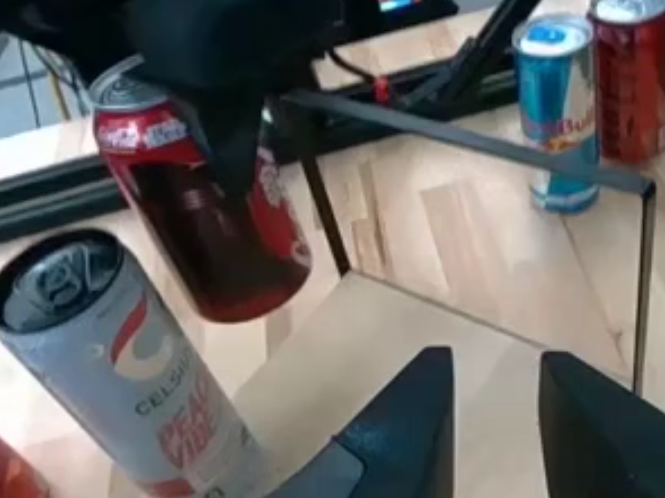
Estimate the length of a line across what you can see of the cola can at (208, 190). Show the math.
Physical size ≈ 12.9 cm
Opposite edges: (126, 61), (280, 305)
Size in the image = √((280 − 126)² + (305 − 61)²) = 289 px
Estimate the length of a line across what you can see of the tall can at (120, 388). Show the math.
Physical size ≈ 5.3 cm
Opposite edges: (82, 424), (181, 332)
Size in the image = √((181 − 82)² + (424 − 332)²) = 135 px
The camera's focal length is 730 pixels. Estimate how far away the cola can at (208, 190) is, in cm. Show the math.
Distance = focal length × physical size ÷ size in the image = 730 × 12.9 ÷ 289 = 32.6 cm
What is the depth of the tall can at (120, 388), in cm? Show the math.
Distance = focal length × physical size ÷ size in the image = 730 × 5.3 ÷ 135 = 28.7 cm
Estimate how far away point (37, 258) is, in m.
0.288
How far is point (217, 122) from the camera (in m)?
0.278
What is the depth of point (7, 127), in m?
2.521
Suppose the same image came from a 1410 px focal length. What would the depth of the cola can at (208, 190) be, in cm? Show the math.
Distance = focal length × physical size ÷ size in the image = 1410 × 12.9 ÷ 289 = 62.9 cm
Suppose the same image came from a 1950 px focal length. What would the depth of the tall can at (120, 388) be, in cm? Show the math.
Distance = focal length × physical size ÷ size in the image = 1950 × 5.3 ÷ 135 = 76.6 cm
